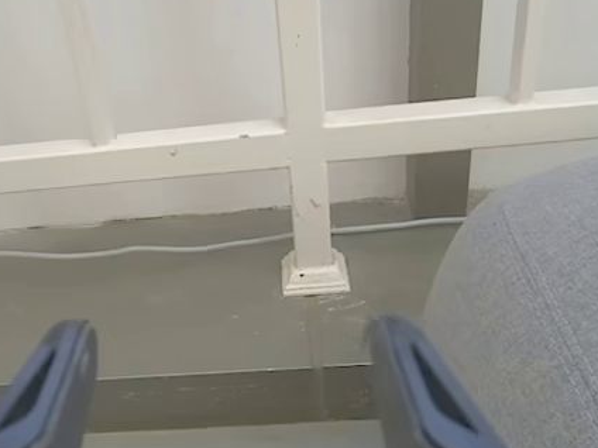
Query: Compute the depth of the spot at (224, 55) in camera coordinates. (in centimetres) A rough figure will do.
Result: 88 cm
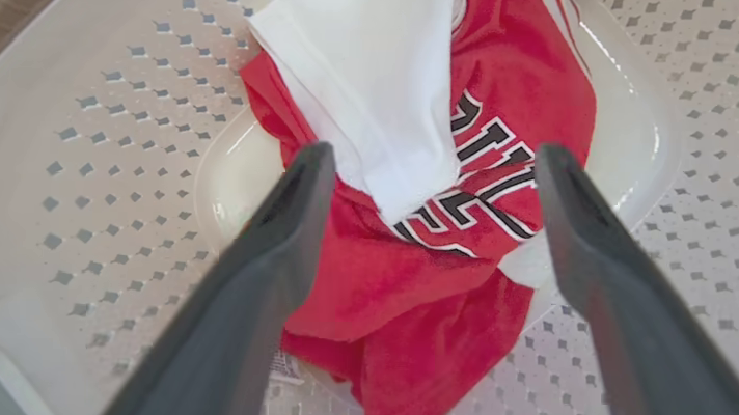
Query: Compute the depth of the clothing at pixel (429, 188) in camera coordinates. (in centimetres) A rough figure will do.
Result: 18 cm
